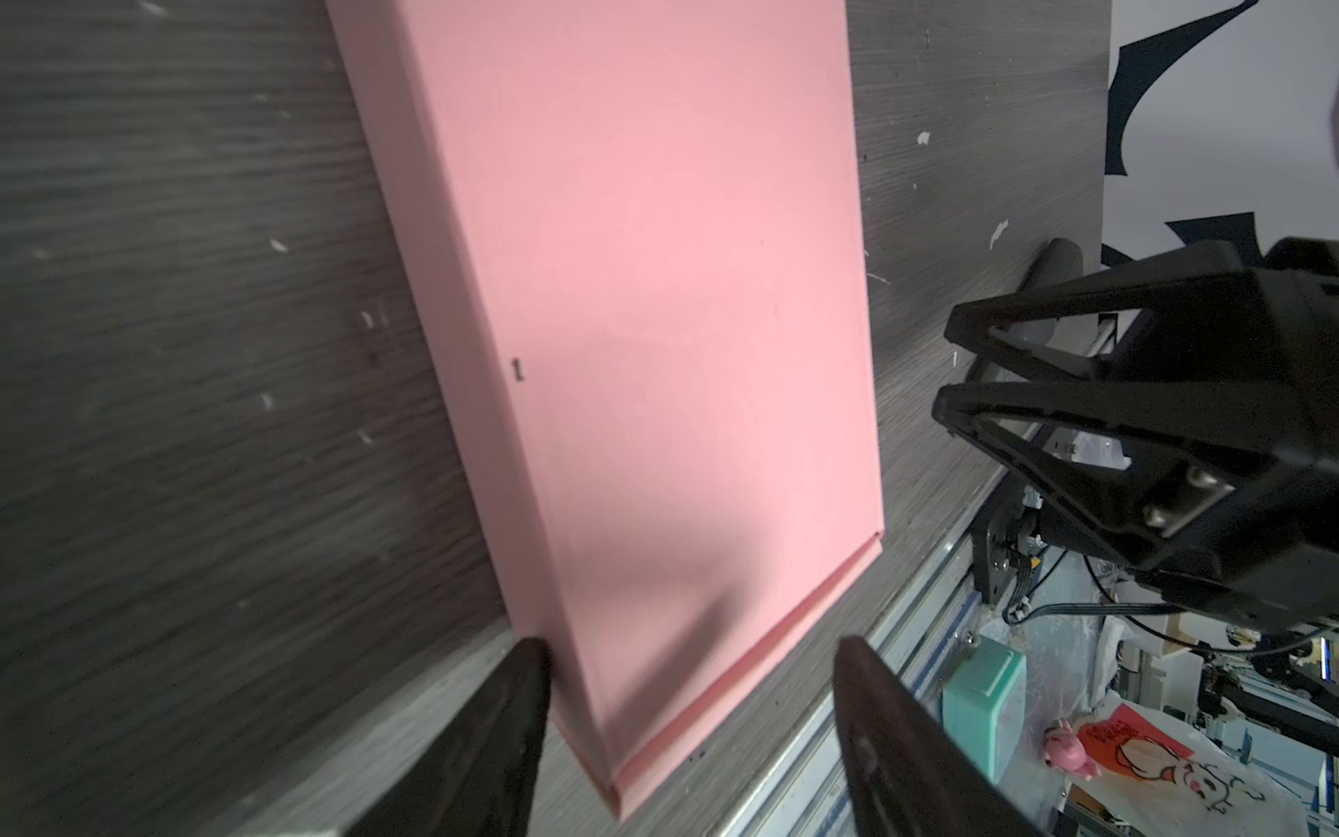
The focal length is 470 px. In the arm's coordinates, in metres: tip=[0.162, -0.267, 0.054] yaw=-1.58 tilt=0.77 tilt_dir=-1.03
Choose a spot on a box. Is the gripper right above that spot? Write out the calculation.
Box: pixel (653, 290)
Going straight down, the gripper lands at: (674, 662)
Gap right in the picture ≈ -0.005 m
Gap up in the picture ≈ 0.070 m
Picture right, in the arm's axes = (cos(yaw), sin(yaw)) = (cos(-1.58), sin(-1.58)) = (-0.009, -1.000)
Picture up, in the arm's axes = (-sin(yaw), cos(yaw)) = (1.000, -0.009)
Move = gap right · picture right + gap up · picture up = -0.005 · (-0.009, -1.000) + 0.070 · (1.000, -0.009) = (0.070, 0.004) m
Goal = tip + move = (0.162, -0.267) + (0.070, 0.004) = (0.232, -0.263) m
Distance to move = √(0.070² + 0.004²) = 0.070 m
Lined up (within 0.02 m)? 0.070 ≥ 0.02, so no
